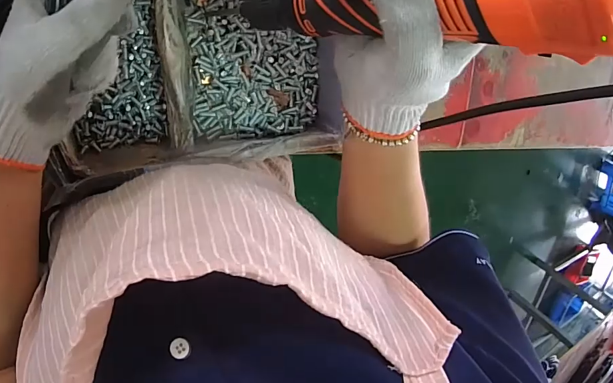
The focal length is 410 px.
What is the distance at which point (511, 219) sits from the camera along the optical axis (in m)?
2.007

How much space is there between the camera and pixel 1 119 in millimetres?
186

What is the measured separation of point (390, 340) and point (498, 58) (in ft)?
1.495

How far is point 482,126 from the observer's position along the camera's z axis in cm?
54.4

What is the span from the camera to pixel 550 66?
0.575 m

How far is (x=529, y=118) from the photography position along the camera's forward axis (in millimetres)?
598

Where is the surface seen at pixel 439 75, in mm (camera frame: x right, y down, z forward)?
(71, -58, 201)

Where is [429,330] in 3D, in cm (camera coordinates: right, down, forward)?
(7.3, 7.9, 22.1)

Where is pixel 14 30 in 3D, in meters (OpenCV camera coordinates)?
(-0.164, -0.094, 0.180)

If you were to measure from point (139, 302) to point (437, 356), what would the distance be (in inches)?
6.23

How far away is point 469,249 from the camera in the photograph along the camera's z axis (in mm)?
343

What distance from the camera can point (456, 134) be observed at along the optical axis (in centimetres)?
52.4

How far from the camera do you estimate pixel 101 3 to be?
0.596ft

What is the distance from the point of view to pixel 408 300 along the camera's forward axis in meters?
0.246

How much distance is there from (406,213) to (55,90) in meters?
0.267
